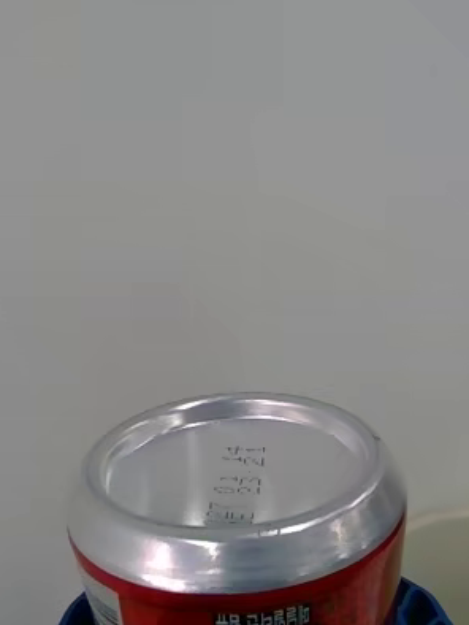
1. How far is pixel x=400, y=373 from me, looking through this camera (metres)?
The camera is 0.318 metres from pixel x=400, y=373.
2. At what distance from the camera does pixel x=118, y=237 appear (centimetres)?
About 22.9 centimetres from the camera.
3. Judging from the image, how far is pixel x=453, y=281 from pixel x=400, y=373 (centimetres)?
Approximately 5.6 centimetres.
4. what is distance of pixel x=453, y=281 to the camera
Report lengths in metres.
0.326 metres, roughly.
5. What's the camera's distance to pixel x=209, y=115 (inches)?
Roughly 9.3 inches from the viewpoint.
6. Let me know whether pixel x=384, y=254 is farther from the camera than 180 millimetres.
yes
